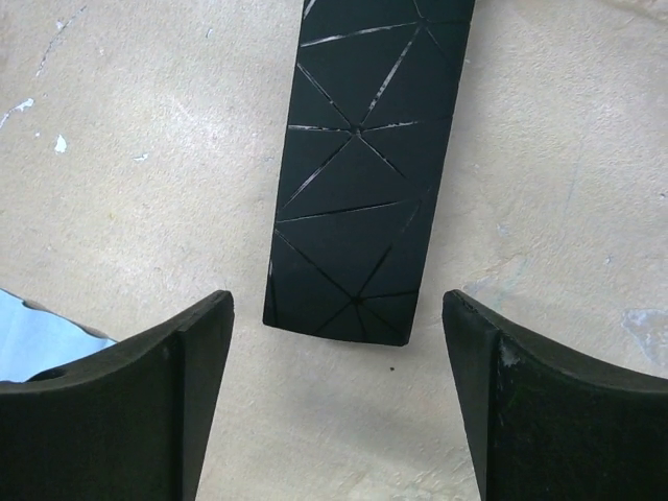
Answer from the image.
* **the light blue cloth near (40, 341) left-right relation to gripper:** Left
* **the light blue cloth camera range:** 7.6 inches
